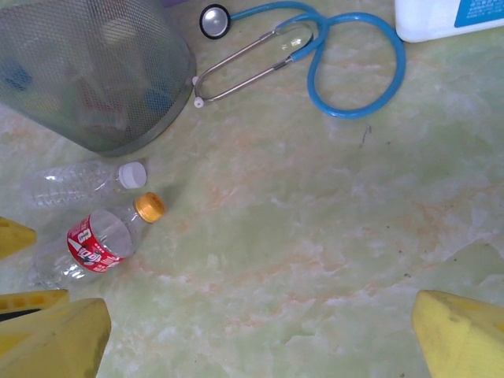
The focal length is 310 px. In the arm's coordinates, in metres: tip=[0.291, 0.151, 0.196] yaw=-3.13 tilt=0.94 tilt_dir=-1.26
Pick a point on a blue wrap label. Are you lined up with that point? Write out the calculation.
Blue wrap label: at (487, 13)
Spot straight below the gripper: (345, 324)
Offset right in the picture ≈ 0.164 m
Offset up in the picture ≈ 0.247 m
Picture right, in the arm's axes = (cos(yaw), sin(yaw)) = (cos(-3.13), sin(-3.13)) = (-1.000, -0.012)
Picture up, in the arm's axes = (-sin(yaw), cos(yaw)) = (0.012, -1.000)
Move = offset right · picture right + offset up · picture up = 0.164 · (-1.000, -0.012) + 0.247 · (0.012, -1.000) = (-0.161, -0.249) m
Goal = tip + move = (0.291, 0.151) + (-0.161, -0.249) = (0.130, -0.098) m
Distance to move = √((-0.161)² + (-0.249)²) = 0.297 m
Lined up (within 0.02 m)? 0.297 ≥ 0.02, so no
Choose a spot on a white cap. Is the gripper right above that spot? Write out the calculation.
White cap: at (131, 172)
Spot straight below the gripper: (345, 324)
Offset right in the picture ≈ -0.223 m
Offset up in the picture ≈ 0.174 m
Picture right, in the arm's axes = (cos(yaw), sin(yaw)) = (cos(-3.13), sin(-3.13)) = (-1.000, -0.012)
Picture up, in the arm's axes = (-sin(yaw), cos(yaw)) = (0.012, -1.000)
Move = offset right · picture right + offset up · picture up = -0.223 · (-1.000, -0.012) + 0.174 · (0.012, -1.000) = (0.225, -0.171) m
Goal = tip + move = (0.291, 0.151) + (0.225, -0.171) = (0.516, -0.020) m
Distance to move = √(0.225² + (-0.171)²) = 0.283 m
Lined up (within 0.02 m)? 0.283 ≥ 0.02, so no
